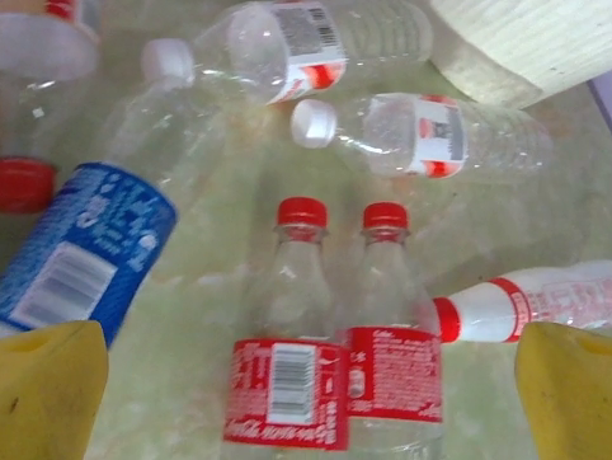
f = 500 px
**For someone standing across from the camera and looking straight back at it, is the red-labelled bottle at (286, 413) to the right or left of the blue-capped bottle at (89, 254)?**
left

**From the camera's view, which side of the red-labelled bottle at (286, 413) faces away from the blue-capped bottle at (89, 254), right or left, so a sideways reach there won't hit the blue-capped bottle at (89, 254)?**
right

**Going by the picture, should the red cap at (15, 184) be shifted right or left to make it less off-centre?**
right

